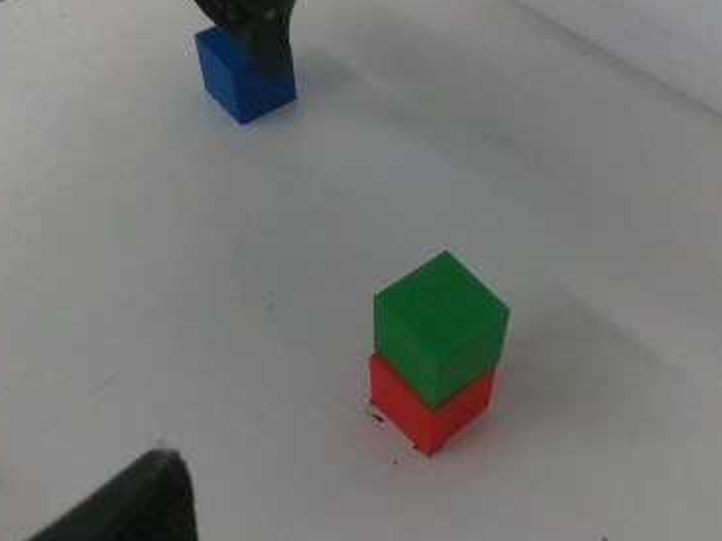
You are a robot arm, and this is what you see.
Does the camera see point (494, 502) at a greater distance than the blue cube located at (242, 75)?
no

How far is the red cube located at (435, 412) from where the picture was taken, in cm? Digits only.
47.1

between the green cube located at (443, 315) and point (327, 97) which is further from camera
point (327, 97)

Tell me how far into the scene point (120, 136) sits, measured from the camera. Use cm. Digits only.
65.3

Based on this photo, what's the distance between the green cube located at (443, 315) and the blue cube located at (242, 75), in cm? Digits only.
27.8

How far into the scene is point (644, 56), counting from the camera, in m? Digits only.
0.683

